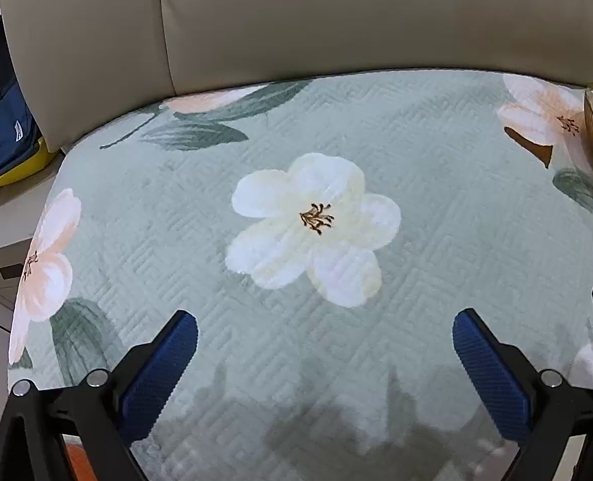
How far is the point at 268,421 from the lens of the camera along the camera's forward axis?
0.551ft

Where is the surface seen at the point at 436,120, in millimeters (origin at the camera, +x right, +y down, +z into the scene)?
(144, -124, 285)

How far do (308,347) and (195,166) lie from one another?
19.6 centimetres

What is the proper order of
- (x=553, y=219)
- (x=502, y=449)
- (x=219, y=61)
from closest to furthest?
(x=502, y=449) < (x=553, y=219) < (x=219, y=61)

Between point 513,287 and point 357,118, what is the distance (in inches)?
8.48

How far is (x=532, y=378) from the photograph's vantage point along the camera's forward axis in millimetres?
61

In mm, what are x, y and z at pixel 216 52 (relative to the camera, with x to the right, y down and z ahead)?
(-93, -208, 297)

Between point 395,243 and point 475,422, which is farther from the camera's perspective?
point 395,243

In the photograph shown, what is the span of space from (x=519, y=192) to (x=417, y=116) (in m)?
0.129

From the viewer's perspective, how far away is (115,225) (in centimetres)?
25.6

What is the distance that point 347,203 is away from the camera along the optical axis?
0.799 ft

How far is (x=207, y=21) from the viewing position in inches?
10.41

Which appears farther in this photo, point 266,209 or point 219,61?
point 219,61

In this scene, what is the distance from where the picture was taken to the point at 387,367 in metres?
0.179

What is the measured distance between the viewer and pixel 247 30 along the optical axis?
27.7 centimetres

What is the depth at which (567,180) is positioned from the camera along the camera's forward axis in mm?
232

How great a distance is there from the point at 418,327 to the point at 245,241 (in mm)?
139

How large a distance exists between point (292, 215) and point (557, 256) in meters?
0.228

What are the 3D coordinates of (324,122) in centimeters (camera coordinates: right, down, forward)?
(2.7, -11.8, 29.6)

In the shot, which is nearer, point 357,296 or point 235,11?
point 357,296

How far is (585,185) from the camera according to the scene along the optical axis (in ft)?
0.739

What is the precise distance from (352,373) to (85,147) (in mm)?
397

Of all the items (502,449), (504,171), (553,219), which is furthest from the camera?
(504,171)
